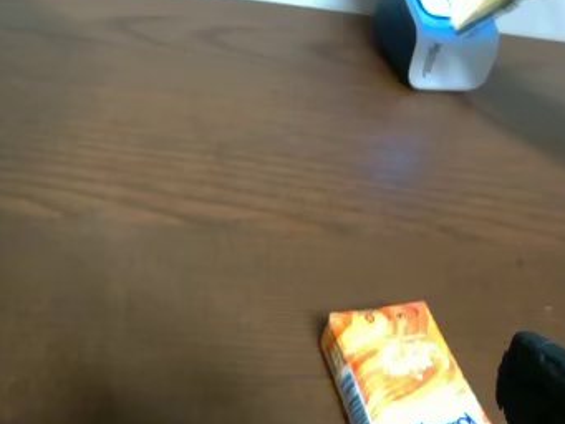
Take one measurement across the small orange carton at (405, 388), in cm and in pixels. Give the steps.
True size ~ 5.5 cm
Endpoints: (346, 409), (459, 370)
Apparent size = sqrt((459 - 346)**2 + (409 - 370)**2) = 120 px
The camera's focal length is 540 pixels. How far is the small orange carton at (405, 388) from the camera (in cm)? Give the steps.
Depth = focal length * true size / apparent size = 540 * 5.5 / 120 = 24.8 cm
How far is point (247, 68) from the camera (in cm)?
47.9
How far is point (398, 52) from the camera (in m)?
0.506
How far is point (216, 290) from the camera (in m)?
0.293
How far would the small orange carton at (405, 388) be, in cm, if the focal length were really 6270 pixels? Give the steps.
Depth = focal length * true size / apparent size = 6270 * 5.5 / 120 = 287.4 cm
